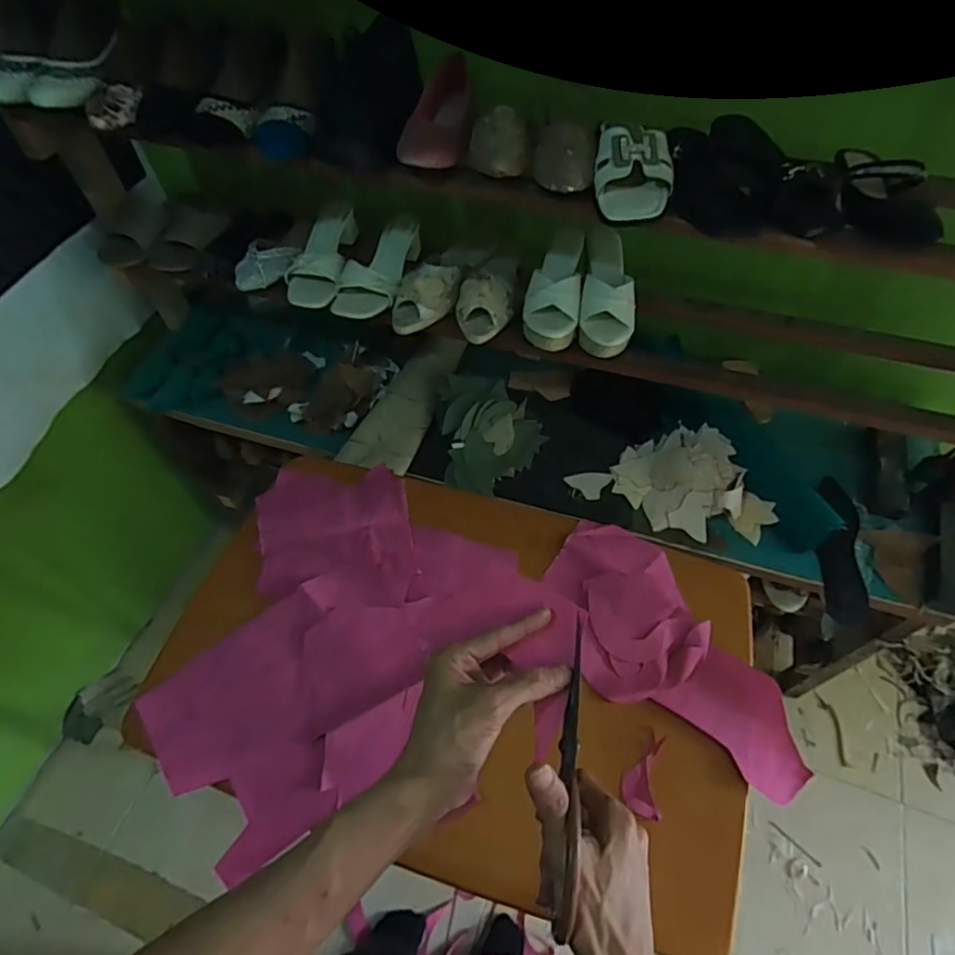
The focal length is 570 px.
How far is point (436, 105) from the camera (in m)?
0.722
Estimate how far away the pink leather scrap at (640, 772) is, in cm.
68.1
